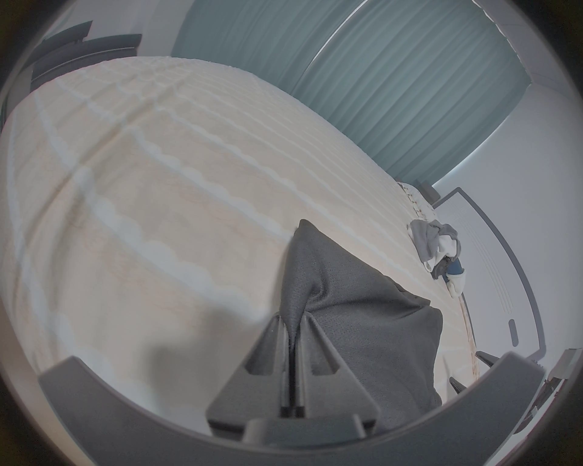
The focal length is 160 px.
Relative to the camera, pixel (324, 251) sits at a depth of 14.3 cm.
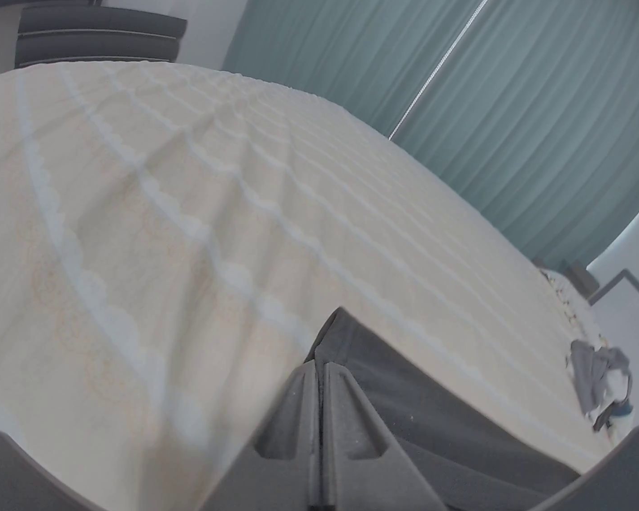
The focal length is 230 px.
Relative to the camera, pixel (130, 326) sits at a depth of 9.0 cm.
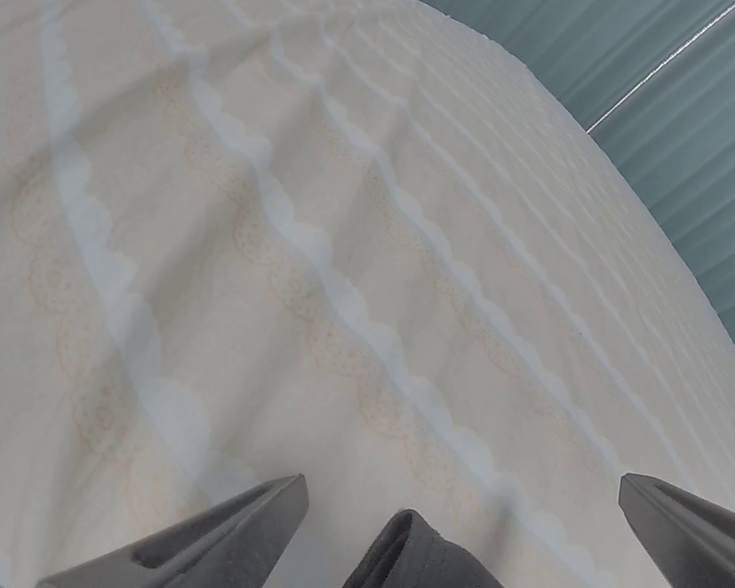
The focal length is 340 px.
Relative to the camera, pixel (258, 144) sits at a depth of 16.5 cm.
